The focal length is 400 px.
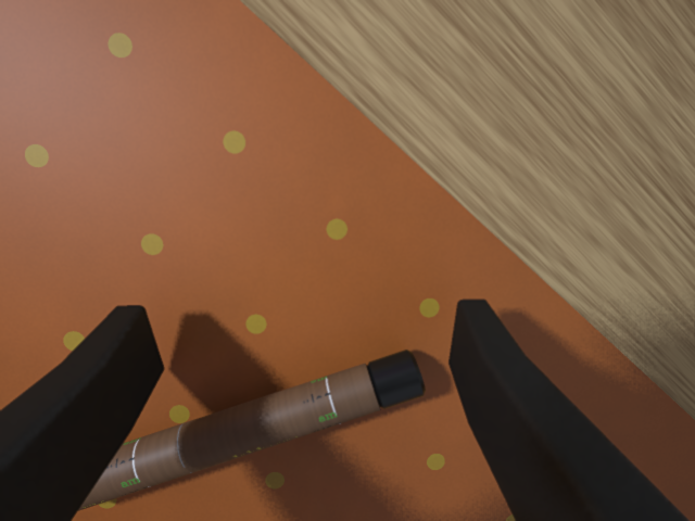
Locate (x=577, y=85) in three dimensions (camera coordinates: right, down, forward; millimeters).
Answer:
(58, -44, 101)

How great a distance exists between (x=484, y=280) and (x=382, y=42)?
0.07 m

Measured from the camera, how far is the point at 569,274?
11.0cm

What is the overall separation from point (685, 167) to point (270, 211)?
11.0 centimetres

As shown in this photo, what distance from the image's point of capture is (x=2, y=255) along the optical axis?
0.10 meters

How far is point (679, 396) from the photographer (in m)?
0.12

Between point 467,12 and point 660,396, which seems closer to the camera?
point 467,12

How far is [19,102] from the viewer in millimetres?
93

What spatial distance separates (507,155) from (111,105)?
97 mm

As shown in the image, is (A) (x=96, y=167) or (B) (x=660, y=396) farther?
(B) (x=660, y=396)

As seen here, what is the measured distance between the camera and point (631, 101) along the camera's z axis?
10.3 centimetres

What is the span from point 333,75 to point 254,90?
1.9cm

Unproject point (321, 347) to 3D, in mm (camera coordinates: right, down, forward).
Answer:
(-7, 23, 108)

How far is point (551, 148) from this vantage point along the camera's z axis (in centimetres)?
10.4

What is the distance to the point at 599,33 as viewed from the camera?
3.93 inches

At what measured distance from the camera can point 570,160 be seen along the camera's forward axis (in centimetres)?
10.5
